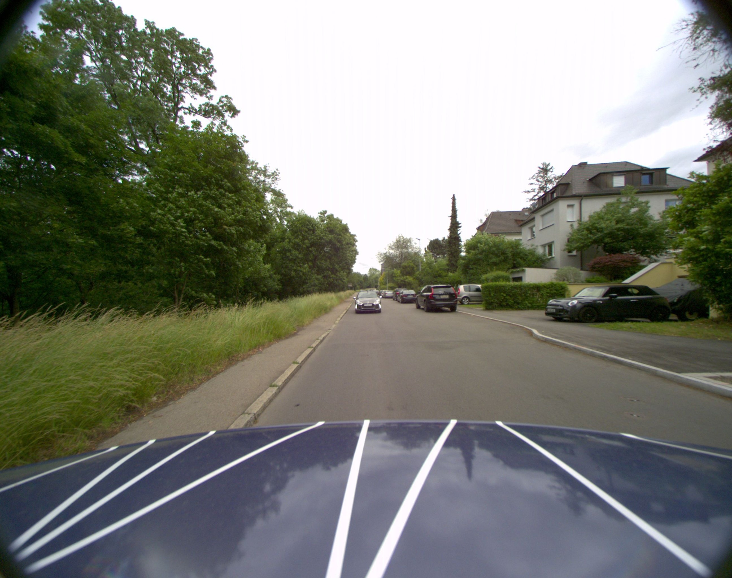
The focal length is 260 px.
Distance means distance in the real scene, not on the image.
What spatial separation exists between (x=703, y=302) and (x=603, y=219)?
14.7m

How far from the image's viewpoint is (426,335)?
880 centimetres

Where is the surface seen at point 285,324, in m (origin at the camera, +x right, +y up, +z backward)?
(-2.66, -1.04, -8.36)

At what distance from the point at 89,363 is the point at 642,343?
10732 mm

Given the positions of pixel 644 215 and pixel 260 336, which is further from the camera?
pixel 644 215

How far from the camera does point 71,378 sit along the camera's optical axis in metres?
2.92

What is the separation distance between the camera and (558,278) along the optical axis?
18243 mm

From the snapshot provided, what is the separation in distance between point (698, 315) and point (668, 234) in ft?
15.1

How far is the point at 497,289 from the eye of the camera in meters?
15.1

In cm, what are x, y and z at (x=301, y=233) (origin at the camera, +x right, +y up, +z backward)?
(-716, 638, -2794)

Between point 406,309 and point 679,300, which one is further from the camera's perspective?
point 406,309

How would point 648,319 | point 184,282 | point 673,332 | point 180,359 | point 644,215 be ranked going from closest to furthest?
point 180,359 → point 673,332 → point 648,319 → point 184,282 → point 644,215

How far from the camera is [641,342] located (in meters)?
6.46

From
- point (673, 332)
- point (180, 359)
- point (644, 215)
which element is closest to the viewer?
point (180, 359)

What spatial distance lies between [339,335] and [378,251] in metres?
46.1

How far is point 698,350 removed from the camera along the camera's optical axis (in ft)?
18.5

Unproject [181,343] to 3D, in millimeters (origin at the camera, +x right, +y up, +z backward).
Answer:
(-3329, -930, -4610)

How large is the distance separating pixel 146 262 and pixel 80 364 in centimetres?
1098

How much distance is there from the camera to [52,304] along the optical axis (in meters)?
14.1

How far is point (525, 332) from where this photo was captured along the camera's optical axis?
29.4 ft

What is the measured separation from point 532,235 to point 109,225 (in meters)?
35.0

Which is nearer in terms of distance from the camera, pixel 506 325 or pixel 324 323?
pixel 506 325

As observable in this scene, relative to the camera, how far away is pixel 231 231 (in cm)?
1189
